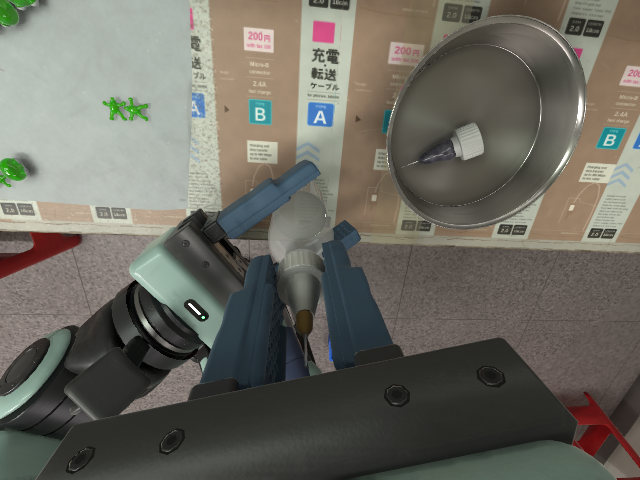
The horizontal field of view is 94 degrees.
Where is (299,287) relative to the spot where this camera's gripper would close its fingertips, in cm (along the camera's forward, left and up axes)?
(-2.3, 0.0, -0.4)

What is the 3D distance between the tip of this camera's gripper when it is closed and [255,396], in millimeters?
92

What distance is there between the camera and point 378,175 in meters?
0.273

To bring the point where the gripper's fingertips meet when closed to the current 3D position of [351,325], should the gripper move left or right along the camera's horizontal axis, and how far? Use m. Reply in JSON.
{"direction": "right", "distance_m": 0.018}

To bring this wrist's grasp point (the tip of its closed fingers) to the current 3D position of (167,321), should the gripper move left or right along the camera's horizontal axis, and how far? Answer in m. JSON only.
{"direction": "left", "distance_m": 0.088}

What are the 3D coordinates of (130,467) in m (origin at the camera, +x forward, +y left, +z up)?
(0.054, 0.034, -0.041)

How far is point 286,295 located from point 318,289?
0.015 metres

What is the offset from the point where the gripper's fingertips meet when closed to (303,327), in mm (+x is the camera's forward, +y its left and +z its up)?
(-40, -3, -16)

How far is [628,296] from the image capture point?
1.301 meters

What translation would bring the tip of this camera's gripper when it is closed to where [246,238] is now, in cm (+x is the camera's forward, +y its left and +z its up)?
(13.7, 6.2, 1.8)

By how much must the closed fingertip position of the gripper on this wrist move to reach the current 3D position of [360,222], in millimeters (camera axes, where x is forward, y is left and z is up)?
(138, -48, 33)

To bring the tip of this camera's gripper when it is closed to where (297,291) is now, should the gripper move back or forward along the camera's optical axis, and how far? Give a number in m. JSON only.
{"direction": "back", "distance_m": 0.025}

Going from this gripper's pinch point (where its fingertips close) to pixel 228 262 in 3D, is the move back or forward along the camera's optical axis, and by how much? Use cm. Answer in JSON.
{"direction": "forward", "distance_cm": 4.9}

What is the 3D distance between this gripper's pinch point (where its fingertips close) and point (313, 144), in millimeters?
144

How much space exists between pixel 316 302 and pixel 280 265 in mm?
30

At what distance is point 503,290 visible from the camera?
1240 mm

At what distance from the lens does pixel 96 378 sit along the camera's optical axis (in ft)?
0.416

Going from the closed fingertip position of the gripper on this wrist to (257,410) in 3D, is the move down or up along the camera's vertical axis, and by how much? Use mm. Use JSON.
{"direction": "down", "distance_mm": 17}

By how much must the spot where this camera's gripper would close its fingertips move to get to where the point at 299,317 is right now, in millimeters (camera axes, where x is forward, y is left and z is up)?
(-35, -1, -14)

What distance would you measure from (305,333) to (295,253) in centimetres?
4.5
